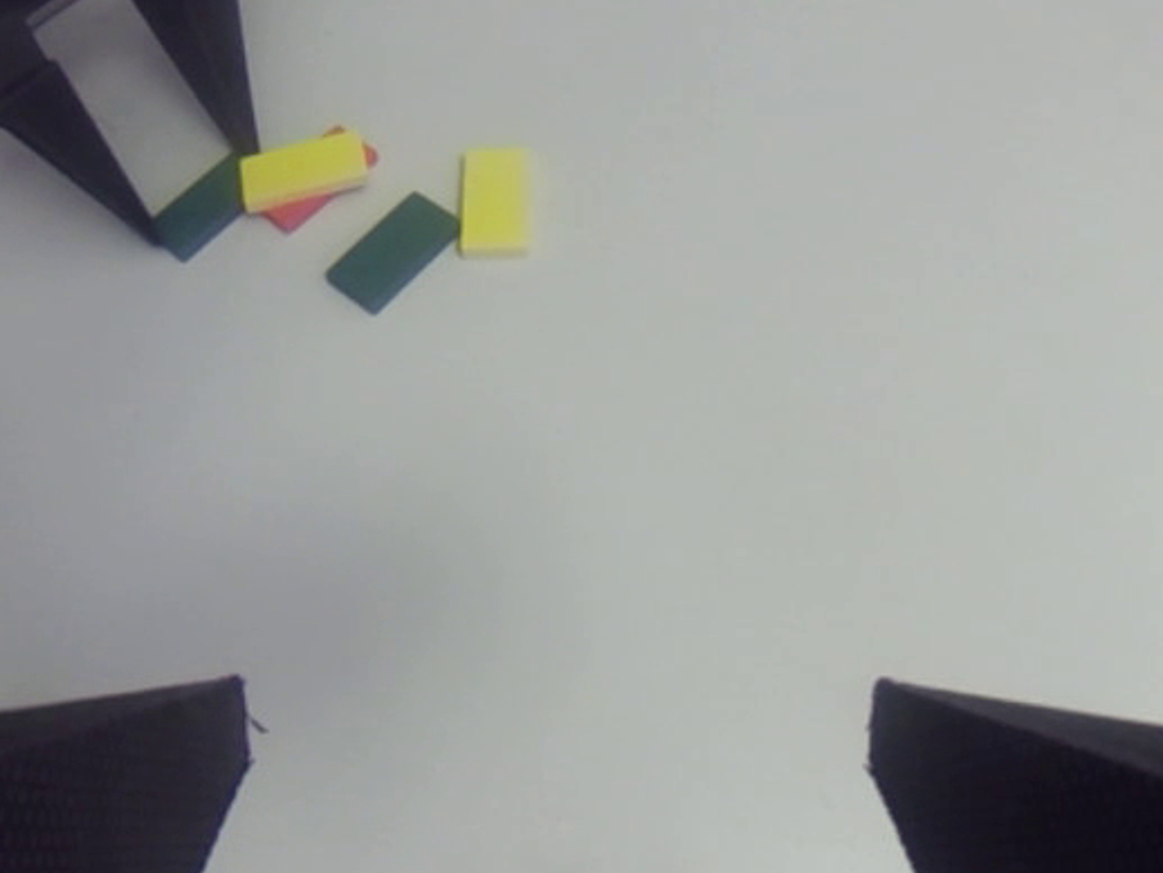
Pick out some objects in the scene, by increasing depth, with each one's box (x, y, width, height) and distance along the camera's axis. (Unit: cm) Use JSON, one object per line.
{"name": "dark green block", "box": [326, 193, 132, 121], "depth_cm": 31.8}
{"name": "yellow block", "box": [458, 148, 70, 108], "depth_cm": 32.2}
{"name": "yellow block", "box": [240, 130, 128, 83], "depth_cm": 32.4}
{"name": "dark green block", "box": [153, 157, 89, 106], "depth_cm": 32.7}

